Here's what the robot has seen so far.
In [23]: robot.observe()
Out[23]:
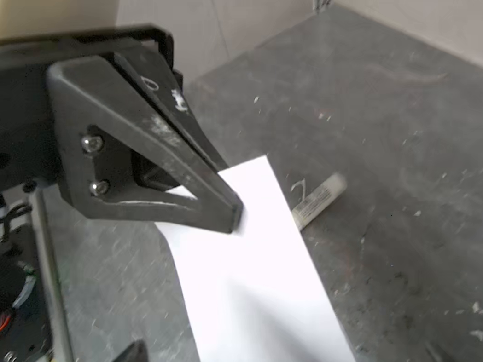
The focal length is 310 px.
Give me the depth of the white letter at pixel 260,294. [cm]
13.4cm

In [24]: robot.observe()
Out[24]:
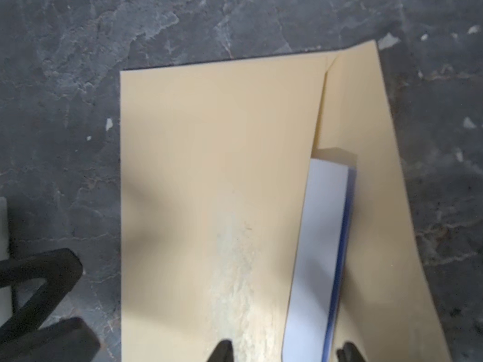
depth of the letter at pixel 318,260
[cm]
11.4cm

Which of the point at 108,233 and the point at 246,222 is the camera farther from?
the point at 108,233

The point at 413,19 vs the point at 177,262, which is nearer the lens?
the point at 413,19

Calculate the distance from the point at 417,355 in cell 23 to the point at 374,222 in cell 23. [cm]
14.0cm

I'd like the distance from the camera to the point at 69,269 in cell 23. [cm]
44.8cm

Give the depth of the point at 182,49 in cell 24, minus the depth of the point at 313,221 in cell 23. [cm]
-24.3cm

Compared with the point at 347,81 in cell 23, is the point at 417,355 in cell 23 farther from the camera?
no

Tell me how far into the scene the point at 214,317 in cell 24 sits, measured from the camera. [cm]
14.2cm

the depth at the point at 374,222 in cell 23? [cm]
36.5cm

